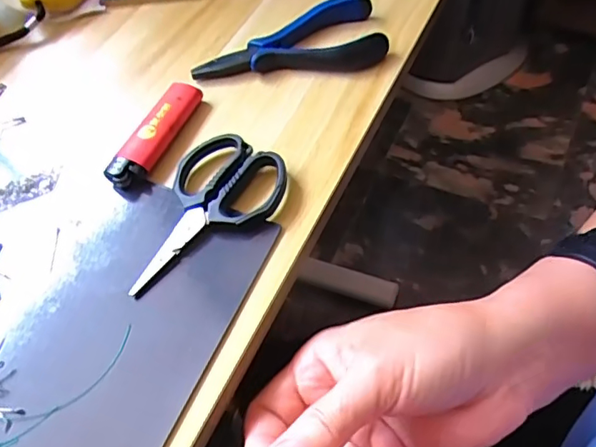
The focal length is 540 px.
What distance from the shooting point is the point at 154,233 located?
0.283m

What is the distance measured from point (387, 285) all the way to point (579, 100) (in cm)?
75.9

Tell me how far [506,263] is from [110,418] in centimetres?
102.9

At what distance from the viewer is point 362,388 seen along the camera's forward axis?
0.224 metres

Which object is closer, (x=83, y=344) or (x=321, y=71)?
(x=83, y=344)

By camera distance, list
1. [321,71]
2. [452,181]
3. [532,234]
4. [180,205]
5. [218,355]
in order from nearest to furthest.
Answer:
[218,355] → [180,205] → [321,71] → [532,234] → [452,181]

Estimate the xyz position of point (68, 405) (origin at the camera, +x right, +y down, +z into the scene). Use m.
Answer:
(-0.100, 0.080, 0.241)

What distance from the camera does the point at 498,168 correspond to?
1.311m

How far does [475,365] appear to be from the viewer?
0.762ft

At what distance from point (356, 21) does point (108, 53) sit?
6.75 inches

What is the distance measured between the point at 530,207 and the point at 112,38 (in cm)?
108.6

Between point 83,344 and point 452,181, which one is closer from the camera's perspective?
point 83,344

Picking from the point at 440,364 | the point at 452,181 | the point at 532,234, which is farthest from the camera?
the point at 452,181

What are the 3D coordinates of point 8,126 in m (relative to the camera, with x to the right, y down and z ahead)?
(-0.180, -0.061, 0.341)

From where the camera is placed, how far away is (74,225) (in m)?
0.294

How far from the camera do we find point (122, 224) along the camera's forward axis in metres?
0.290

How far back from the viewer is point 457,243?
3.944ft

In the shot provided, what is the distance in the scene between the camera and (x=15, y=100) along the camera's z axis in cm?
35.7

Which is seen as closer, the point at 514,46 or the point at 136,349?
the point at 136,349

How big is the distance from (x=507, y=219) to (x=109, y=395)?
1150 millimetres

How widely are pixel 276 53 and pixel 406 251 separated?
0.932 meters

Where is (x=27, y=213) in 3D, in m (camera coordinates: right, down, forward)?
(-0.148, -0.005, 0.301)

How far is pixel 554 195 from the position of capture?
1.248m
